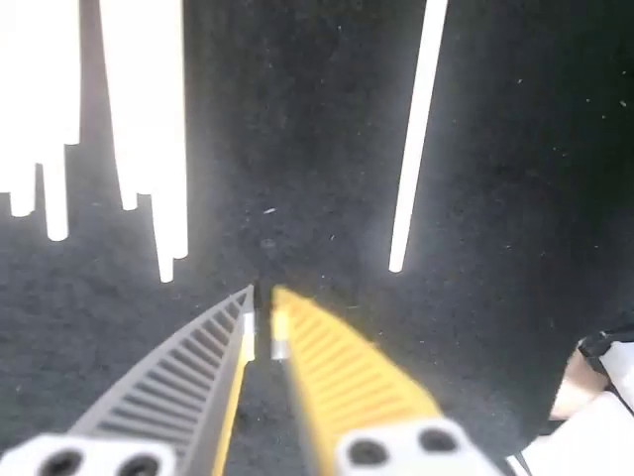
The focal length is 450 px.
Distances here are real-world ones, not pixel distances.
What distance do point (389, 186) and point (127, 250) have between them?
10.4cm

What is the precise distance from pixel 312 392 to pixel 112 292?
119 millimetres

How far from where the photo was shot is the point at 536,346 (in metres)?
0.18

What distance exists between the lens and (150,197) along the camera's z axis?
167mm

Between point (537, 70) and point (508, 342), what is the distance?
104mm

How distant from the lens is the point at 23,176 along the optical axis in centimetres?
16.2

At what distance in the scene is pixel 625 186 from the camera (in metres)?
0.16

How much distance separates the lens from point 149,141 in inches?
6.18

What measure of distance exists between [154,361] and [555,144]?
0.466ft

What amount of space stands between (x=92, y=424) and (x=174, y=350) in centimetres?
2.4

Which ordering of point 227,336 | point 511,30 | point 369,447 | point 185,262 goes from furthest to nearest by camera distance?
point 185,262 > point 511,30 > point 227,336 > point 369,447

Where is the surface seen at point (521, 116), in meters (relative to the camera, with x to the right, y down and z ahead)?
(0.072, -0.039, 0.151)

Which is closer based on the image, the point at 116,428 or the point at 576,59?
the point at 116,428

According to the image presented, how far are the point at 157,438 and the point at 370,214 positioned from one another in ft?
0.36

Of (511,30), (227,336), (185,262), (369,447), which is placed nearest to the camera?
(369,447)

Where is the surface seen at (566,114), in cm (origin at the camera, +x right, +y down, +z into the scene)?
(8.6, -3.9, 15.0)

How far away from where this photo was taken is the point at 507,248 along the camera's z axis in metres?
0.17

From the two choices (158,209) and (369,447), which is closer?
(369,447)

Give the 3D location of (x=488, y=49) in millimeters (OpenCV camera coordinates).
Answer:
(58, -58, 143)

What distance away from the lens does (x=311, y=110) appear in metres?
0.15

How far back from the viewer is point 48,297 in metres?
0.18

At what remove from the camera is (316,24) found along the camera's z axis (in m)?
0.14
